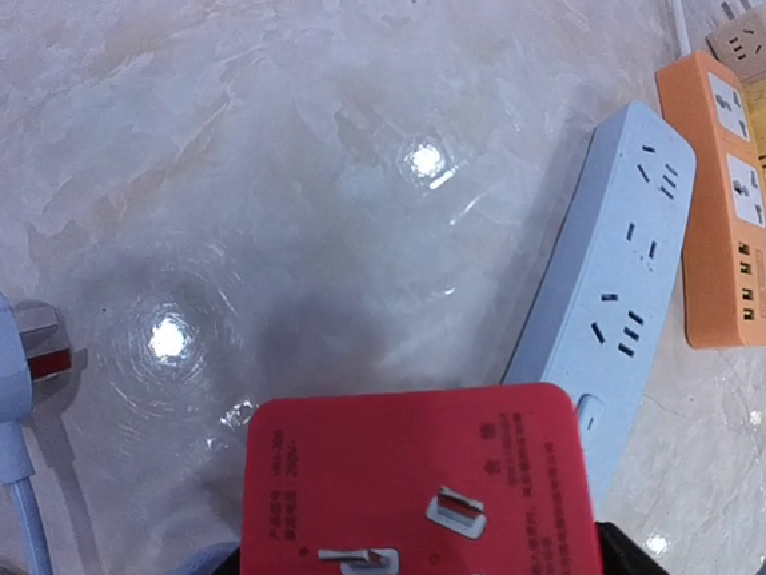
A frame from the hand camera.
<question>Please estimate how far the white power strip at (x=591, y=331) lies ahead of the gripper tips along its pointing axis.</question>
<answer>6.9 centimetres</answer>
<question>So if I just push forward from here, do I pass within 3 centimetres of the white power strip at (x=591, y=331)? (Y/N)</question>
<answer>N</answer>
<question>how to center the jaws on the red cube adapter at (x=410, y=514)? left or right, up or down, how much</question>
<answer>Left: 0.4 centimetres, up: 2.9 centimetres</answer>
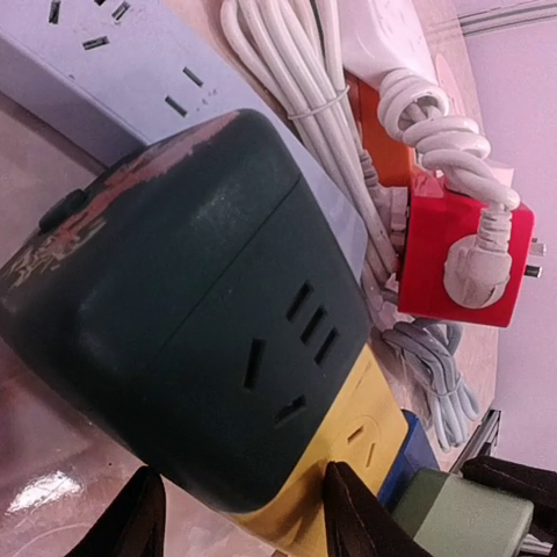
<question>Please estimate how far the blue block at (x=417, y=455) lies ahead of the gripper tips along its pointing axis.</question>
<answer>2.7 centimetres</answer>
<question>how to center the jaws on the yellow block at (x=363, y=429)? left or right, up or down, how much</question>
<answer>Right: 3.4 centimetres, up: 0.3 centimetres</answer>
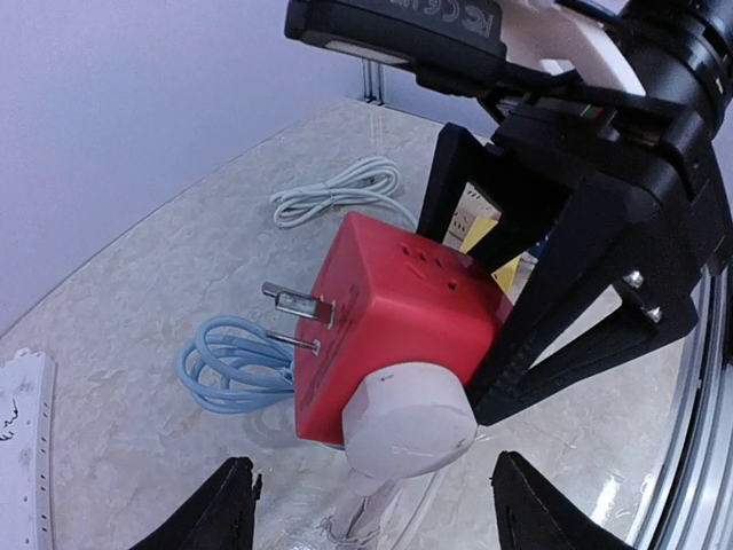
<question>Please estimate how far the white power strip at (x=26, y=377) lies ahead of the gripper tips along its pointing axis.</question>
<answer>18.4 centimetres</answer>
